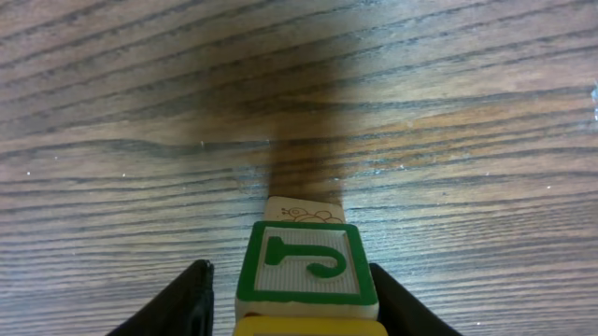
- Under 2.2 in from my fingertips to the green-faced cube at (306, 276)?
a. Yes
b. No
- a
